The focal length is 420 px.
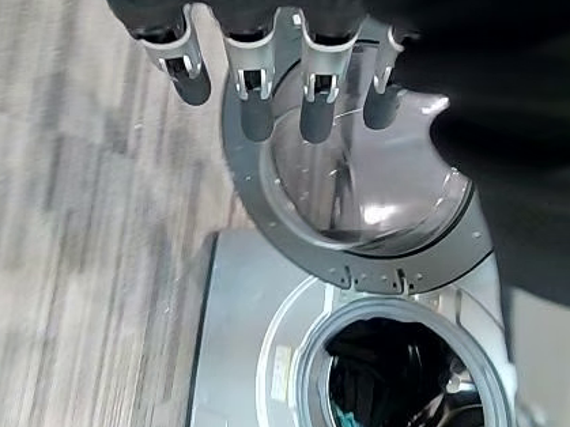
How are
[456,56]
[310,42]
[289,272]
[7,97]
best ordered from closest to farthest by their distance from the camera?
[456,56] < [310,42] < [7,97] < [289,272]

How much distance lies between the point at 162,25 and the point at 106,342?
692mm

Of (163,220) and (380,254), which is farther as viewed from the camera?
(163,220)

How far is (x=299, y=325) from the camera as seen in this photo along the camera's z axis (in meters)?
0.715

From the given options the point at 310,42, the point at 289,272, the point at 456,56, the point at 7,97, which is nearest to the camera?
the point at 456,56

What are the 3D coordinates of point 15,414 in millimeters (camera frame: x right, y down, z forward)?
(-363, 271, 591)

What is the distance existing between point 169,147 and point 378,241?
42.9cm

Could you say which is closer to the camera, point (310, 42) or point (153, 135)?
point (310, 42)

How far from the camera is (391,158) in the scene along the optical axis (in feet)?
1.707

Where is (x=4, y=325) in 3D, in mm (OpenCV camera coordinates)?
(-370, 148, 577)

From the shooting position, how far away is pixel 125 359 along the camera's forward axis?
2.371 ft

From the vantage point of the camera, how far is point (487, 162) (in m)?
0.065

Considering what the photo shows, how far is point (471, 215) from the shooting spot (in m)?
0.507

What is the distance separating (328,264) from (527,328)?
1.873 ft

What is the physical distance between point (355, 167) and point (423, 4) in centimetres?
48.3

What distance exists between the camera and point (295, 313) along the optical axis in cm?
71.9

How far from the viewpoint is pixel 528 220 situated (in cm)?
6.4

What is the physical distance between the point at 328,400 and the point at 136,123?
0.568m

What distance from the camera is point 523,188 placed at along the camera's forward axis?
61 millimetres

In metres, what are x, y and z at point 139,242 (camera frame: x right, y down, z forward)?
(-0.250, 0.050, 0.740)

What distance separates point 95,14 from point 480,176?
752 millimetres

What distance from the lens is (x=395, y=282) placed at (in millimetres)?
602
